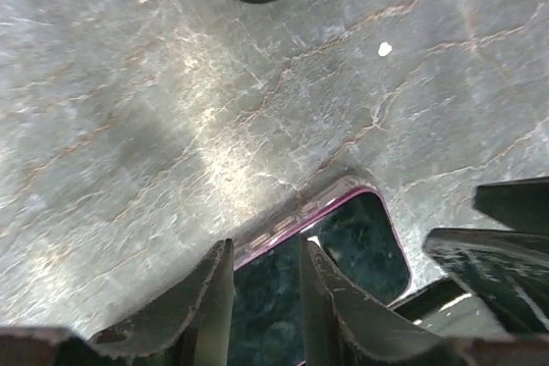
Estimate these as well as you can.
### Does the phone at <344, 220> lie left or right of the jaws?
right

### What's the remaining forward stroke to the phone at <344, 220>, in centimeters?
4.9

